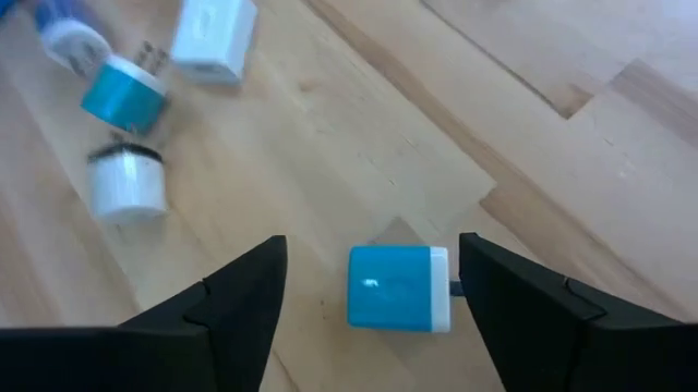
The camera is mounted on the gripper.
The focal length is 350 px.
The distance from the camera to the teal block at (398, 288) comes out to 14.0 centimeters.
In this image, the depth of the surface at (343, 90) is roughly 19.4 centimeters.
The surface at (398, 339) is at a depth of 16.2 centimeters.
The camera is separated from the surface at (320, 198) by 18.5 centimeters.
